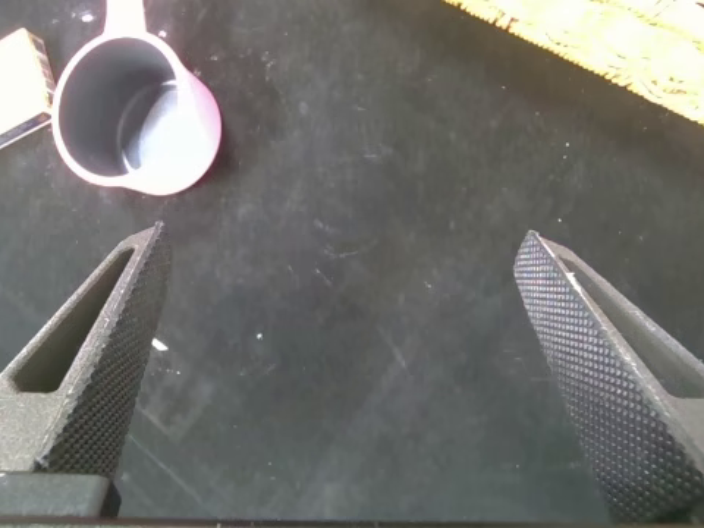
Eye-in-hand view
When the point at [228, 43] and the point at [649, 185] are compared by distance to the camera, the closer is the point at [649, 185].
The distance from the camera to the point at [493, 148] is 0.27 metres.
From the viewpoint of this photo, the point at [319, 231] is 0.29 metres away.
Measured from the camera, the point at [596, 134] is 0.26 metres away.
The camera sees the point at [52, 181] at a depth of 0.32 metres.
